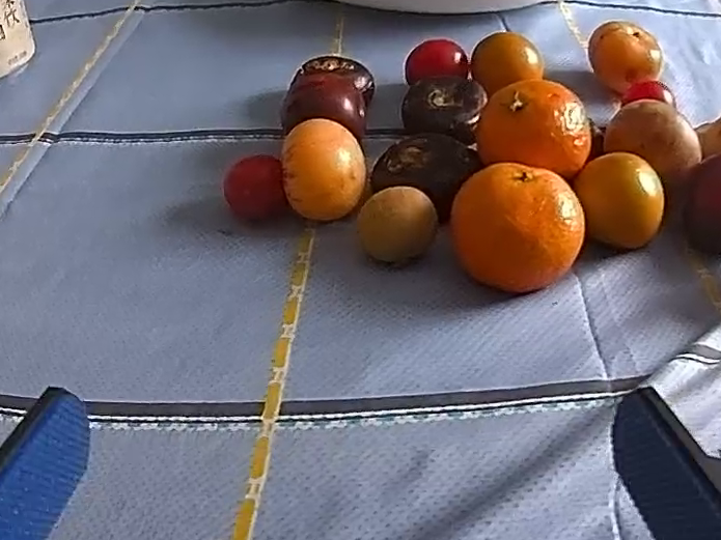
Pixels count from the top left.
Estimate the width of the big orange located at (519, 228): is it above 9.4 cm? No
Does the big orange located at (519, 228) need moving right or left to be centred horizontally in the frame? Left
